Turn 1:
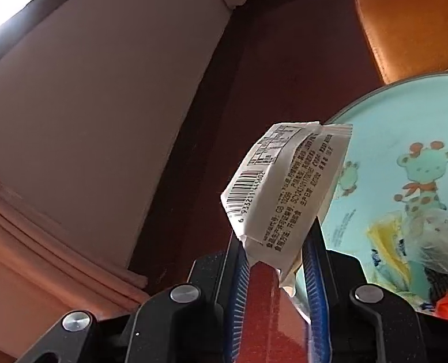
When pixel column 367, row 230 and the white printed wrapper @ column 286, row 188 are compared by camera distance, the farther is pixel column 367, row 230.
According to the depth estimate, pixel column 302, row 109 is 137 centimeters from the camera.
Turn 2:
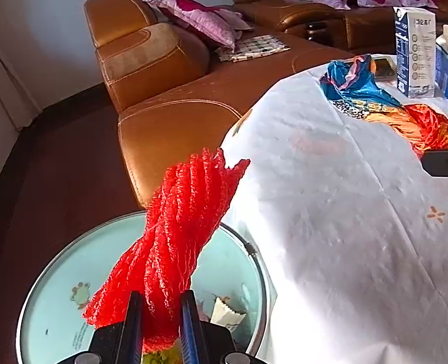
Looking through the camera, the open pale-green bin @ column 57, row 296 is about 27 centimeters away.
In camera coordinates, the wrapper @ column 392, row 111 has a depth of 18 centimeters.
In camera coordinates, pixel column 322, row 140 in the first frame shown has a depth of 14 centimeters.
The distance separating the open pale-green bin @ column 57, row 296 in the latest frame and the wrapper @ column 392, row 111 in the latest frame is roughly 33 centimeters.
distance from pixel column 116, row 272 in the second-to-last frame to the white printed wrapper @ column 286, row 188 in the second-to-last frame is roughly 92 centimeters
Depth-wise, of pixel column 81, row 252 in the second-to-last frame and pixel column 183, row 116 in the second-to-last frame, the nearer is pixel column 81, row 252 in the second-to-last frame.
